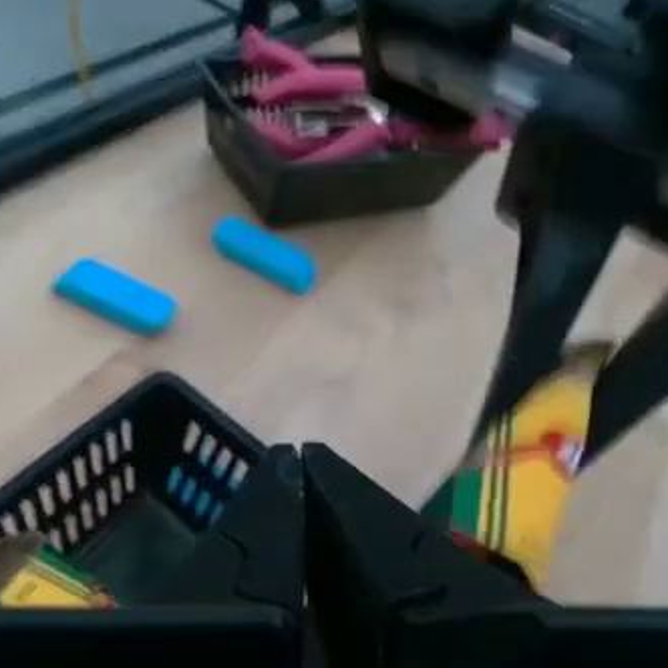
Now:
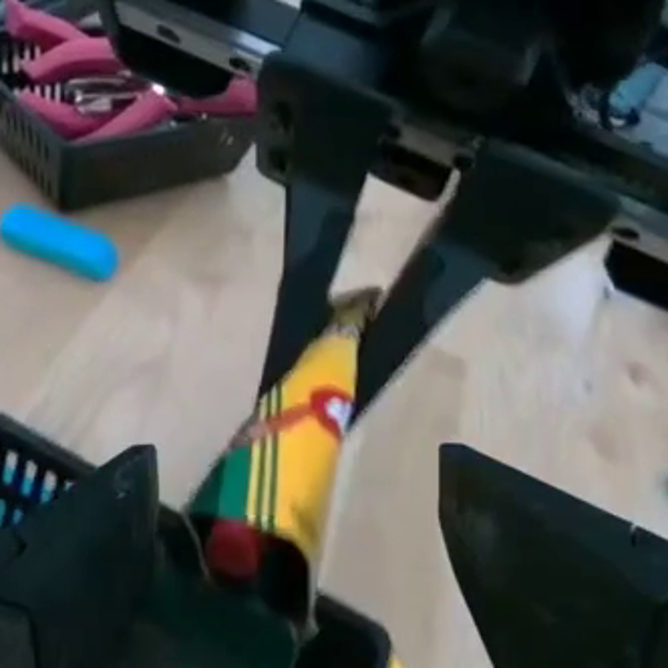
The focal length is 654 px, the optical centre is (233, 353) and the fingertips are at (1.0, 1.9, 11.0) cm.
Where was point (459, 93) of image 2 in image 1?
out of view
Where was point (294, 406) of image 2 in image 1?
[525, 441]
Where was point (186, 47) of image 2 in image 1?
[443, 96]
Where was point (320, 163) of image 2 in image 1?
[573, 212]
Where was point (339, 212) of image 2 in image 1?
[585, 261]
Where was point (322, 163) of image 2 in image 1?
[575, 212]
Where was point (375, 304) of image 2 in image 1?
[608, 356]
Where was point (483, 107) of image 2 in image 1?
out of view
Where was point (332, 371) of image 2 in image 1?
[565, 415]
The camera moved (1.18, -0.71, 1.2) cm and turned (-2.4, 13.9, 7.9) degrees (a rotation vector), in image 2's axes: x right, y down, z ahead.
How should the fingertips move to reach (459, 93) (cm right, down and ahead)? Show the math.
Match in image 1: out of view, so can't triangulate
Depth by eye ≈ 14.2 cm
Right of the camera = (x − centre x) × depth ÷ focal length = (459 − 233) × 14.2 ÷ 654 = 4.9 cm
Down from the camera = (y − centre y) × depth ÷ focal length = (93 − 353) × 14.2 ÷ 654 = -5.6 cm
Offset = (right, down, depth) − fingertips = (4.9, -5.6, 14.2) − (1.0, 1.9, 11.0) = (3.9, -7.5, 3.2) cm
If I closed now, would that point be between the fingertips? no
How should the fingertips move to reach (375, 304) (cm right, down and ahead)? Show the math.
Match in image 1: (608, 356)
Lens distortion: too large to triangulate
Depth by eye ≈ 15.2 cm
Right of the camera = (x − centre x) × depth ÷ focal length = (375 − 233) × 15.2 ÷ 654 = 3.3 cm
Down from the camera = (y − centre y) × depth ÷ focal length = (304 − 353) × 15.2 ÷ 654 = -1.1 cm
Offset = (right, down, depth) − fingertips = (3.3, -1.1, 15.2) − (1.0, 1.9, 11.0) = (2.3, -3.0, 4.2) cm
If I closed now, would that point be between the fingertips? no
